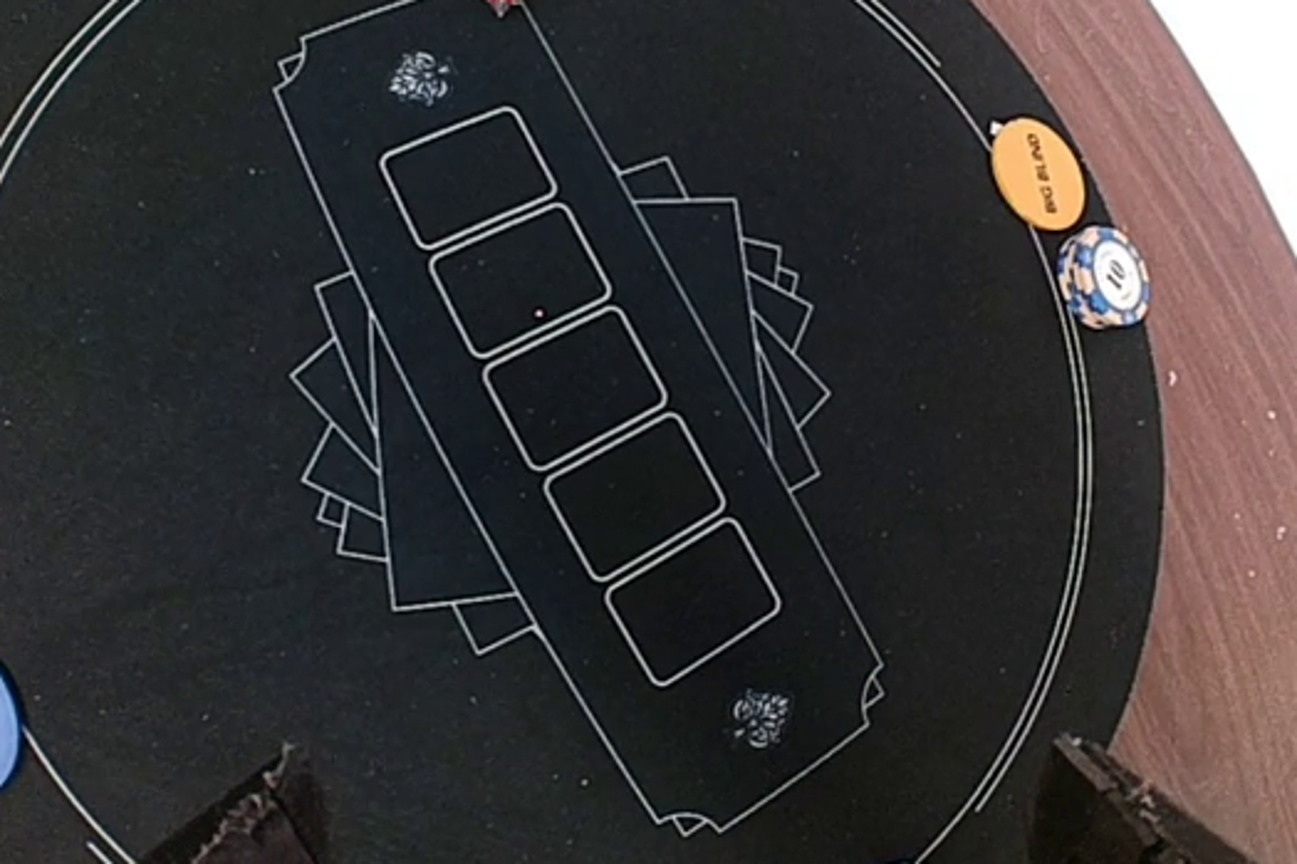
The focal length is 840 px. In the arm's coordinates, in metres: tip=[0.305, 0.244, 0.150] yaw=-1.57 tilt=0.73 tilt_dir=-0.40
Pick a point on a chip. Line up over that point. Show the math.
Chip: at (1105, 288)
Spot straight below the gripper: (524, 682)
Gap right in the picture ≈ 0.213 m
Gap up in the picture ≈ 0.128 m
Picture right, in the arm's axes = (cos(yaw), sin(yaw)) = (cos(-1.57), sin(-1.57)) = (0.001, -1.000)
Picture up, in the arm's axes = (-sin(yaw), cos(yaw)) = (1.000, 0.001)
Move = gap right × picture right + gap up × picture up = 0.213 × (0.001, -1.000) + 0.128 × (1.000, 0.001) = (0.128, -0.213) m
Target = tip + move = (0.305, 0.244) + (0.128, -0.213) = (0.433, 0.031) m
Length of the move = √(0.128² + (-0.213)²) = 0.249 m
Lined up to begin with (within 0.02 m)? 0.249 ≥ 0.02, so no
